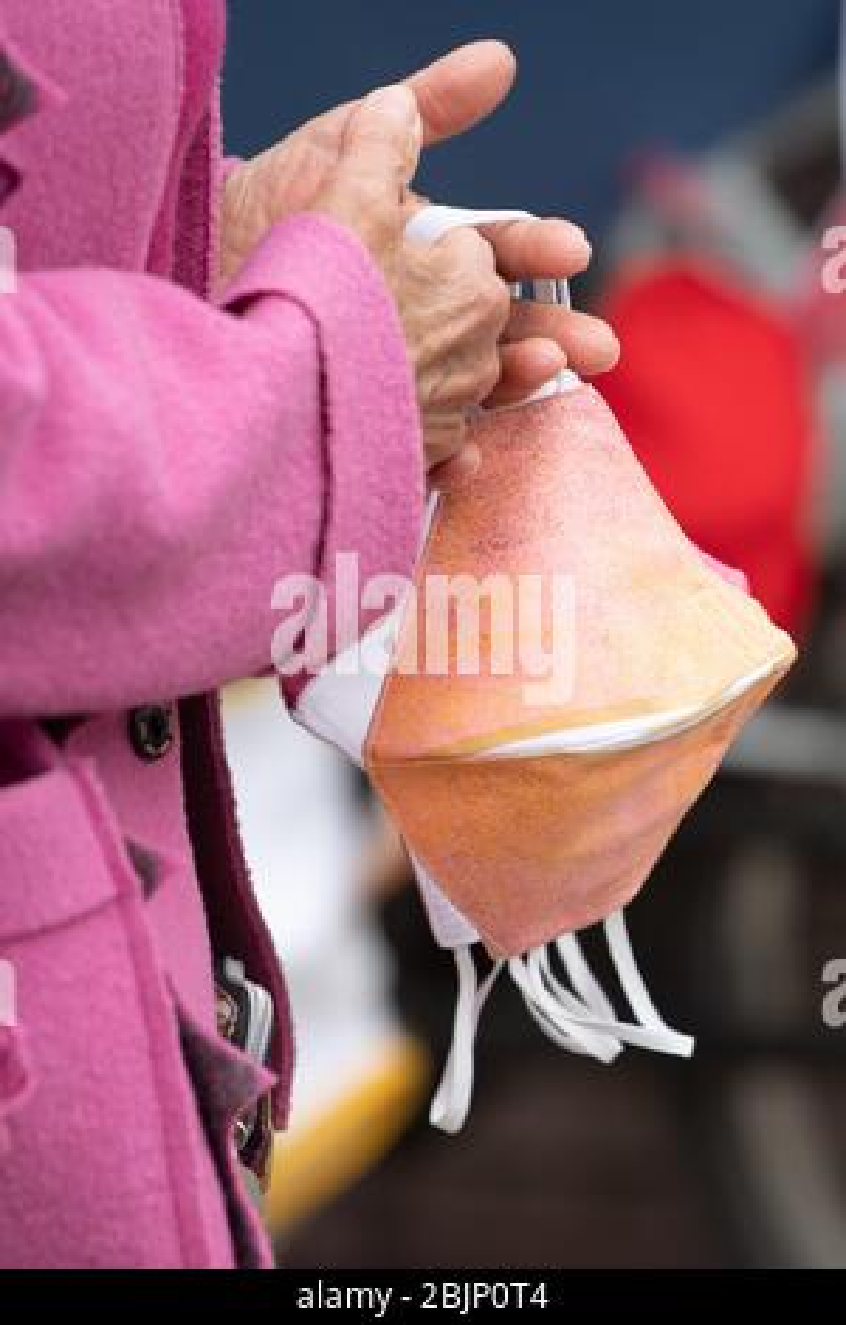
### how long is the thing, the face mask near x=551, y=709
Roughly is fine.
Probably 0.3 m.

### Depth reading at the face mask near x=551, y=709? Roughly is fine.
Around 1.4 m.

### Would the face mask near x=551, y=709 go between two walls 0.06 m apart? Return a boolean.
False

